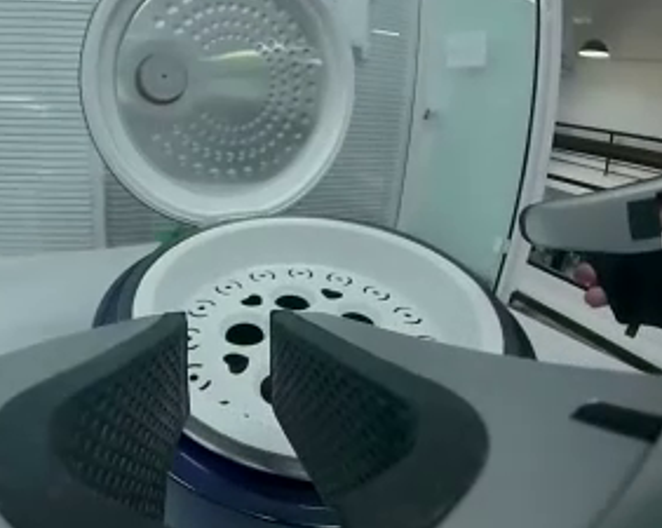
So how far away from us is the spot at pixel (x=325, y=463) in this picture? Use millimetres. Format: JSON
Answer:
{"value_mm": 104}
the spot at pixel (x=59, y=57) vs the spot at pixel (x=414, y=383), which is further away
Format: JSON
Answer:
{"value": "spot at pixel (x=59, y=57)"}
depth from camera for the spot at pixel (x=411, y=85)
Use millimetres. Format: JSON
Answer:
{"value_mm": 1221}
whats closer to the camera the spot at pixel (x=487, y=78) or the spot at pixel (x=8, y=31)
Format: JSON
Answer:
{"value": "spot at pixel (x=8, y=31)"}
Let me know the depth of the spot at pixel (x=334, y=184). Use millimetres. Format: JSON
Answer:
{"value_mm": 1235}
